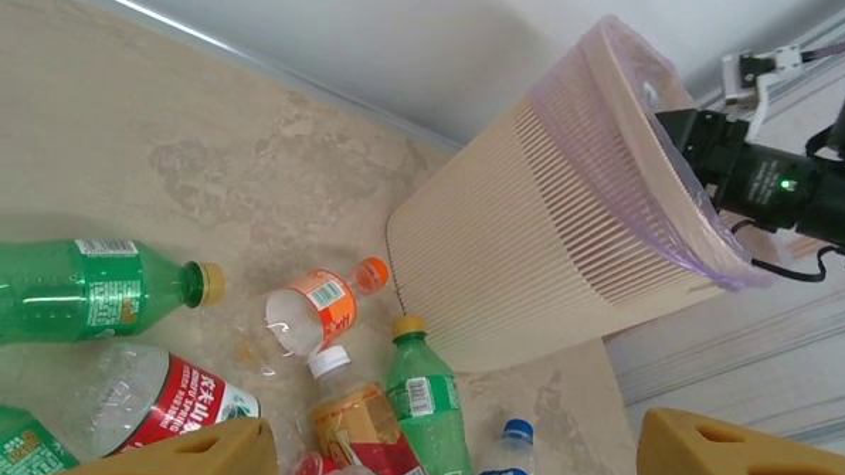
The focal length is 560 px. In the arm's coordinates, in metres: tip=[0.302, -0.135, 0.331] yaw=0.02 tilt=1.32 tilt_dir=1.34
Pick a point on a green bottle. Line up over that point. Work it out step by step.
Green bottle: pixel (67, 291)
Going straight down, the gripper lands: below the image
Error right in the image: about -0.049 m
Error up in the image: about 0.142 m
Image right, in the arm's axes = (cos(yaw), sin(yaw)) = (cos(0.02), sin(0.02)) = (1.000, 0.020)
Image up, in the arm's axes = (-sin(yaw), cos(yaw)) = (-0.020, 1.000)
Move = error right * image right + error up * image up = -0.049 * (1.000, 0.020) + 0.142 * (-0.020, 1.000) = (-0.052, 0.141) m
Goal = tip + move = (0.302, -0.135) + (-0.052, 0.141) = (0.250, 0.006) m
Length of the move = sqrt((-0.052)^2 + 0.141^2) = 0.150 m
Lined up before the move (within 0.02 m)? 0.150 >= 0.02, so no
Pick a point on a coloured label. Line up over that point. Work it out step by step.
Coloured label: pixel (357, 428)
Going straight down, the gripper lands: below the image
Error right in the image: about 0.158 m
Error up in the image: about 0.133 m
Image right, in the arm's axes = (cos(yaw), sin(yaw)) = (cos(0.02), sin(0.02)) = (1.000, 0.020)
Image up, in the arm's axes = (-sin(yaw), cos(yaw)) = (-0.020, 1.000)
Move = error right * image right + error up * image up = 0.158 * (1.000, 0.020) + 0.133 * (-0.020, 1.000) = (0.155, 0.136) m
Goal = tip + move = (0.302, -0.135) + (0.155, 0.136) = (0.457, 0.001) m
Length of the move = sqrt(0.155^2 + 0.136^2) = 0.206 m
Lined up before the move (within 0.02 m)? 0.206 >= 0.02, so no
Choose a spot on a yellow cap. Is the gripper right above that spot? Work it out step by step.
Yellow cap: pixel (213, 274)
Going straight down, the gripper lands: below the image
Error right in the image: about 0.023 m
Error up in the image: about 0.203 m
Image right, in the arm's axes = (cos(yaw), sin(yaw)) = (cos(0.02), sin(0.02)) = (1.000, 0.020)
Image up, in the arm's axes = (-sin(yaw), cos(yaw)) = (-0.020, 1.000)
Move = error right * image right + error up * image up = 0.023 * (1.000, 0.020) + 0.203 * (-0.020, 1.000) = (0.019, 0.203) m
Goal = tip + move = (0.302, -0.135) + (0.019, 0.203) = (0.321, 0.068) m
Length of the move = sqrt(0.019^2 + 0.203^2) = 0.204 m
Lined up (within 0.02 m)? 0.204 >= 0.02, so no
